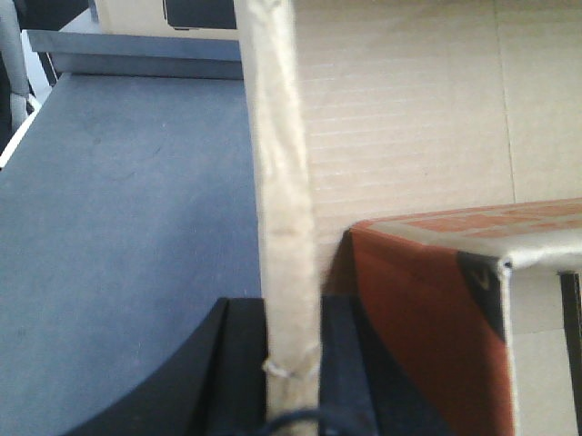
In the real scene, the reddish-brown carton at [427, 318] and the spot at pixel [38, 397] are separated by 45.8 cm, point to point.
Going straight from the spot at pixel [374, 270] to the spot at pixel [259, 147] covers 10.8 cm.
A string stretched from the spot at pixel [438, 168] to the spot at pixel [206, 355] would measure 19.8 cm.
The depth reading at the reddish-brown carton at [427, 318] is 12.8 cm.
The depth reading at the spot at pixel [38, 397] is 44.9 cm.
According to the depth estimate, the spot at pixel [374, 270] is 17.4 cm from the camera.
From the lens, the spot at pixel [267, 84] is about 8.0 cm away.
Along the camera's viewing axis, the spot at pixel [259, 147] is 8.1 cm out.
